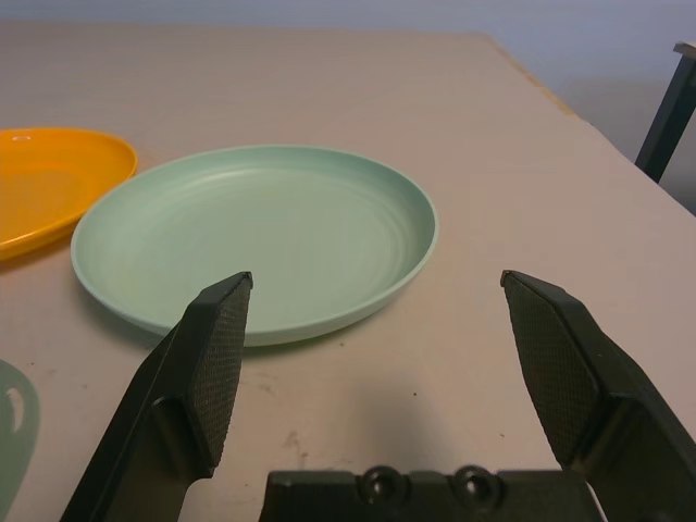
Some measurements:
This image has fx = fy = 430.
viewer distance to the surface at (609, 470) (cm) ... 7.9
sensor-to-surface at (679, 474) distance (cm) ... 6.6
the surface at (210, 274) observed depth (cm) ... 23.2
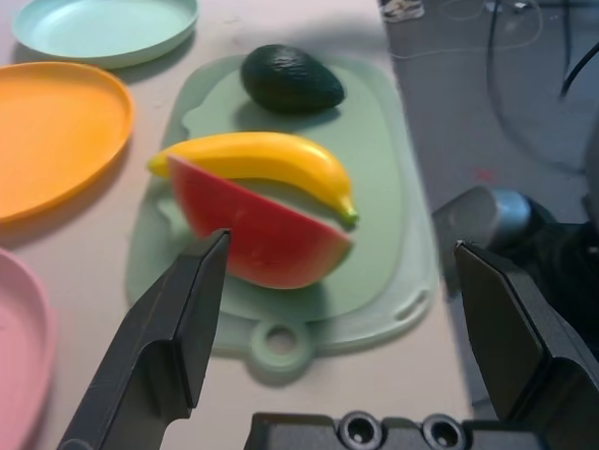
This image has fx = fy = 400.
viewer distance to the surface at (68, 225) (cm) ... 28.2
sensor-to-surface at (501, 15) distance (cm) ... 222.1
the surface at (219, 53) observed depth (cm) ... 42.4
